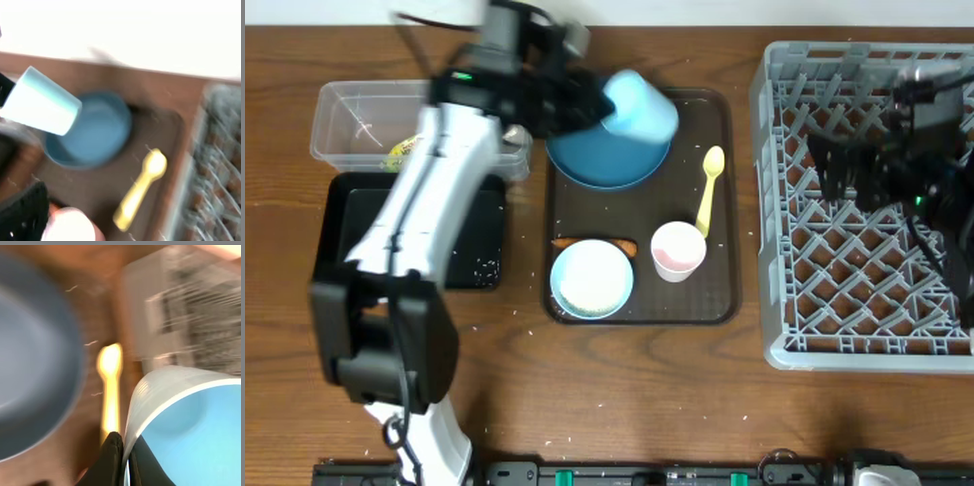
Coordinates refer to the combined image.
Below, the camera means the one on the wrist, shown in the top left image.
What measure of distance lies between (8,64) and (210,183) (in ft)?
2.547

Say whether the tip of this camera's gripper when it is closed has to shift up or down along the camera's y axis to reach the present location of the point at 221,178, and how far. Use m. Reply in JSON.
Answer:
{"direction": "down", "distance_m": 0.075}

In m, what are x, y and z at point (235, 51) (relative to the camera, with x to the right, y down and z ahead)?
(0.256, -0.155, 0.453)

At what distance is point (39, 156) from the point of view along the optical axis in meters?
0.543

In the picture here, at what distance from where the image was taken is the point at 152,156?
45.8 cm

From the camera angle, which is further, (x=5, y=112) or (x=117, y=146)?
(x=117, y=146)

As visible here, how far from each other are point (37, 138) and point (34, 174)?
0.280 ft

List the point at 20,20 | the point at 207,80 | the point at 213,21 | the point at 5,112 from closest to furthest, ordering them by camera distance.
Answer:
1. the point at 5,112
2. the point at 213,21
3. the point at 207,80
4. the point at 20,20

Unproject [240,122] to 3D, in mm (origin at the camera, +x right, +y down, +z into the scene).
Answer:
(258, 5, 435)

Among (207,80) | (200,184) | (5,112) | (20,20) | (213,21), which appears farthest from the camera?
(20,20)

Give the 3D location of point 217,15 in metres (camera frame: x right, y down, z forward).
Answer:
(0.191, -0.208, 0.406)

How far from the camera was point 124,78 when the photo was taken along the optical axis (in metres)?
0.625

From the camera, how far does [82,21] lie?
578mm

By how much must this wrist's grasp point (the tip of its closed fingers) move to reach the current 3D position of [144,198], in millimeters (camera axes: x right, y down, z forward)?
(34, 115, 319)

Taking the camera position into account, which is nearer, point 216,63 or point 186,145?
point 186,145

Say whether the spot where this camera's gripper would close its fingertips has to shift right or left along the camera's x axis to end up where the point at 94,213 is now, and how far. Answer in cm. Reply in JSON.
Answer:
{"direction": "left", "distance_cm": 6.0}

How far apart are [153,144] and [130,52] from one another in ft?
0.898

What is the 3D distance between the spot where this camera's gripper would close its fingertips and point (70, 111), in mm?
258

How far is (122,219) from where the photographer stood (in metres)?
0.399

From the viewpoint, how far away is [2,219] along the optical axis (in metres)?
0.073

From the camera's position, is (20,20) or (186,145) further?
(20,20)

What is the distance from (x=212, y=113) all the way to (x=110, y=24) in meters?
0.330

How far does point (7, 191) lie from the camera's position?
512mm

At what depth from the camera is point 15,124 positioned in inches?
20.69

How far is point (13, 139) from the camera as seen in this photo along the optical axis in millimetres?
589

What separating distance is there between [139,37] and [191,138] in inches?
11.07

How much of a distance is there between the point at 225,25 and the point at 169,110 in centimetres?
21.7
